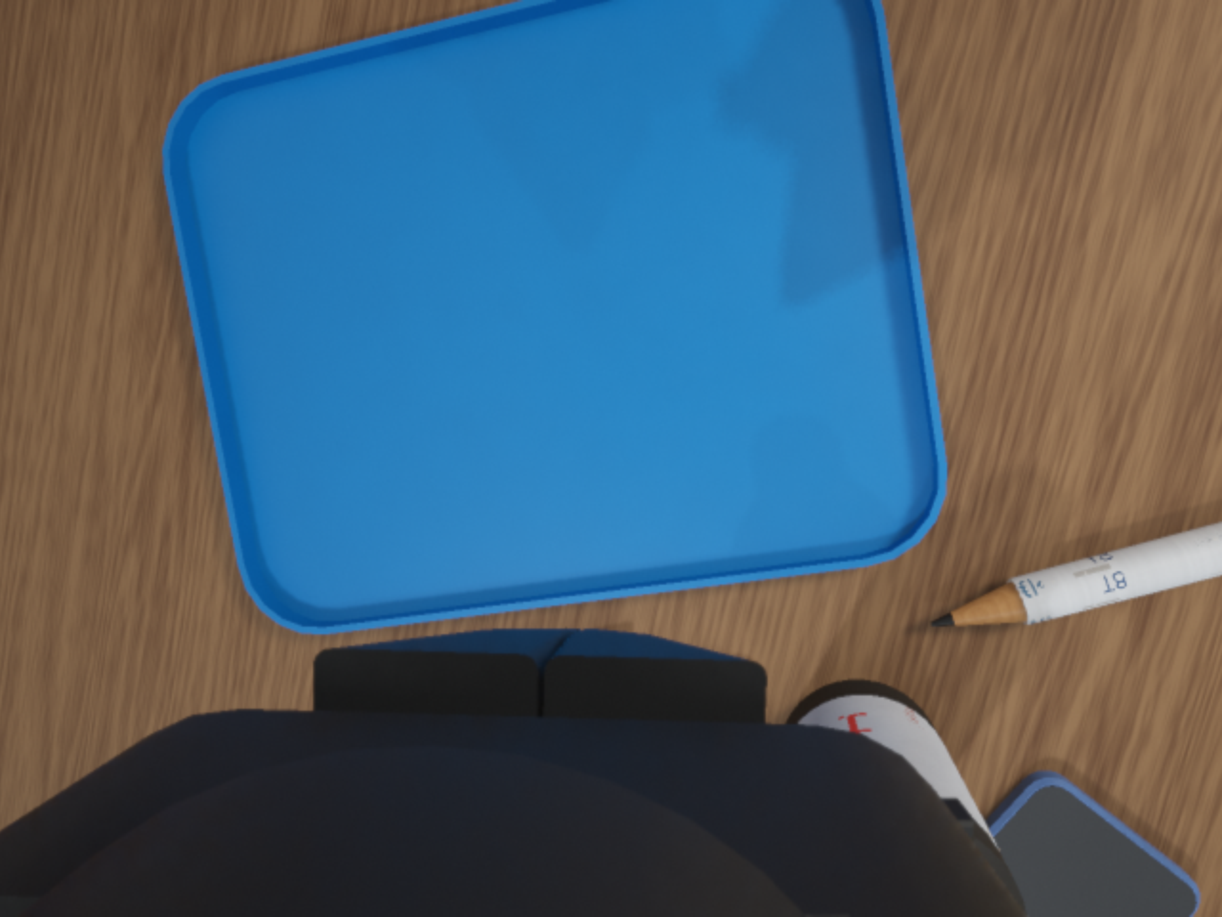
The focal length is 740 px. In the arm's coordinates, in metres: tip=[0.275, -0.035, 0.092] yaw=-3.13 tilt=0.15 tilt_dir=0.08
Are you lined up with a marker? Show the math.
Marker: pixel (1163, 564)
Going straight down, the gripper lands at: (665, 549)
Offset right in the picture ≈ 0.163 m
Offset up in the picture ≈ 0.008 m (measured in the arm's xy plane; from this camera angle, the point appears below the landing spot)
Picture right, in the arm's axes = (cos(yaw), sin(yaw)) = (cos(-3.13), sin(-3.13)) = (-1.000, -0.012)
Picture up, in the arm's axes = (-sin(yaw), cos(yaw)) = (0.012, -1.000)
Move = offset right × picture right + offset up × picture up = 0.163 × (-1.000, -0.012) + 0.008 × (0.012, -1.000) = (-0.163, -0.010) m
Target = tip + move = (0.275, -0.035) + (-0.163, -0.010) = (0.112, -0.045) m
Length of the move = √((-0.163)² + (-0.010)²) = 0.163 m
Lined up (within 0.02 m)? 0.163 ≥ 0.02, so no
